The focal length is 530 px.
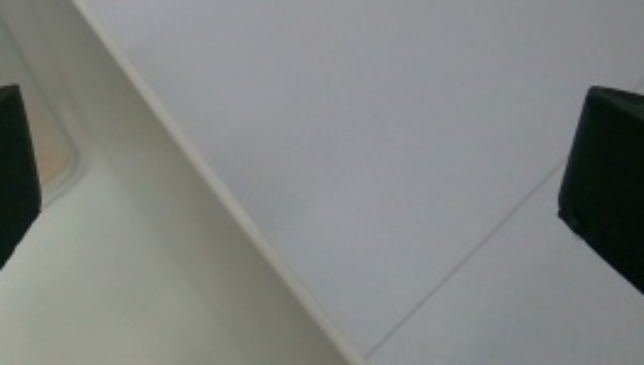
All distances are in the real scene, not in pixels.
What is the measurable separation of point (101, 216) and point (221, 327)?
0.07 m

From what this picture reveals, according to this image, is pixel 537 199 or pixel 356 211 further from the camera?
pixel 537 199

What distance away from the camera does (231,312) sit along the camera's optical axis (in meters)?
0.19

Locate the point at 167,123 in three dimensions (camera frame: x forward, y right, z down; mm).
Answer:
(130, -39, -15)

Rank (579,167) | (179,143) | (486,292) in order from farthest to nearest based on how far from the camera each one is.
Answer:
(486,292), (179,143), (579,167)

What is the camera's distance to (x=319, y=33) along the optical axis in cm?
28.0

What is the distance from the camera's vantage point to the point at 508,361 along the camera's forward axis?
0.22 metres

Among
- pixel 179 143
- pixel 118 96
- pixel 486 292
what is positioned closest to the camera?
pixel 179 143

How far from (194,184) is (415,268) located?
0.12 meters

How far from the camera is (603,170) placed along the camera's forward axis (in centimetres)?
8.5

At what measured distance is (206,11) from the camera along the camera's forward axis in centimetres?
27.3

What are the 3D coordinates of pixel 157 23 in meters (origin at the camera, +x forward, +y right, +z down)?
(0.263, -0.085, -0.082)

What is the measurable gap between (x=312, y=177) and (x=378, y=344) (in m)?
0.07

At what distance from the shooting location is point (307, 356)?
0.456ft

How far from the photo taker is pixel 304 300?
11.8cm

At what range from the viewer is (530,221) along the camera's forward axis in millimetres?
253

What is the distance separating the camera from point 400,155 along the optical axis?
0.838 ft

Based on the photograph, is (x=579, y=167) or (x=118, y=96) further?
(x=118, y=96)

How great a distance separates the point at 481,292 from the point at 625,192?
0.16 metres

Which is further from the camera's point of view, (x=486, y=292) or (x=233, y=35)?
(x=233, y=35)

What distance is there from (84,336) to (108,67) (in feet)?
0.34

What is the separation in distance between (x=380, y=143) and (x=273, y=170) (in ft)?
0.18

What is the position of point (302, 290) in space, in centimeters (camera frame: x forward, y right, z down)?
(11.9, -0.5, 2.3)
